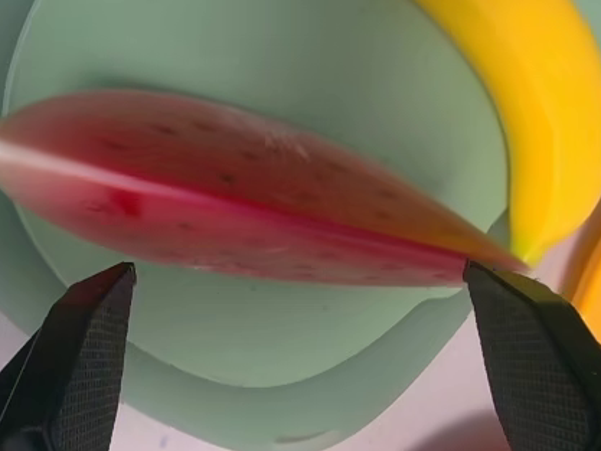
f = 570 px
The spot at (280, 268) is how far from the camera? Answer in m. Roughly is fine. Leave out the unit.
0.14

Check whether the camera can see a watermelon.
yep

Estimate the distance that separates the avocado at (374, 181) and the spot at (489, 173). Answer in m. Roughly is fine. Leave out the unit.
not visible

